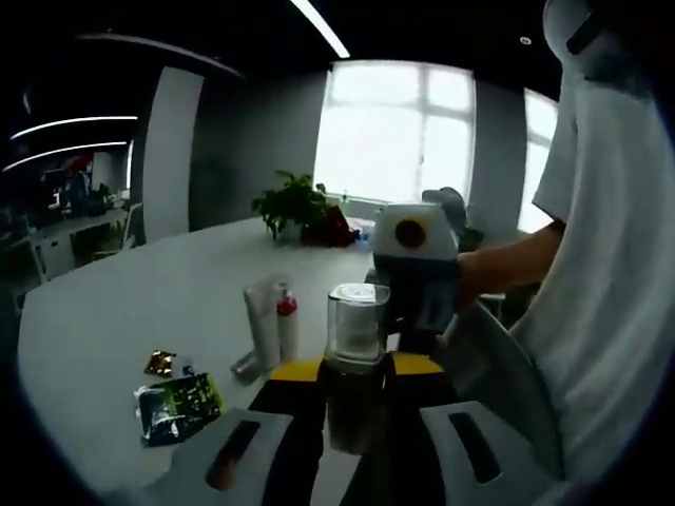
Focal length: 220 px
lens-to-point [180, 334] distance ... 1.2 feet.
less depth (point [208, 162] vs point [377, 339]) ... Point [377, 339].
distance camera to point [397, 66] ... 6.2 feet.
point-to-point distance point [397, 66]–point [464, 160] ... 4.5 feet.
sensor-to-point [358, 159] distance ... 7.7 feet.
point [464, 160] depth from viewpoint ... 6.6 feet.
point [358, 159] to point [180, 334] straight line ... 7.9 feet.
